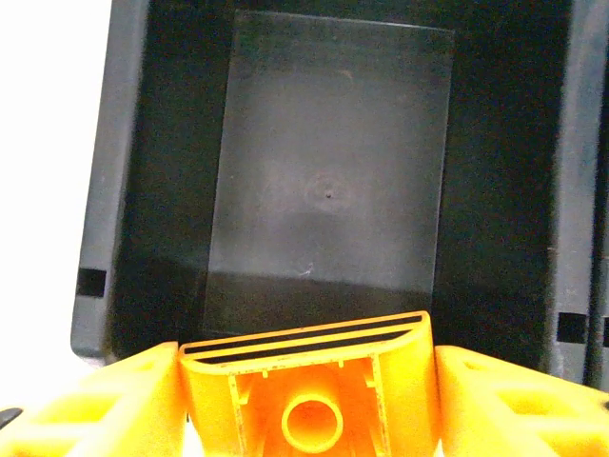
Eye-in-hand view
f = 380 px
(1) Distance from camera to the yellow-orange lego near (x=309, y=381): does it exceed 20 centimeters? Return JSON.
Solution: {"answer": false}
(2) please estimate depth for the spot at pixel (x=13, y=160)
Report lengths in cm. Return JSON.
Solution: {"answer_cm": 16.9}
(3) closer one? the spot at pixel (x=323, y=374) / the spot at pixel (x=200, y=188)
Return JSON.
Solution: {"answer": "spot at pixel (x=323, y=374)"}
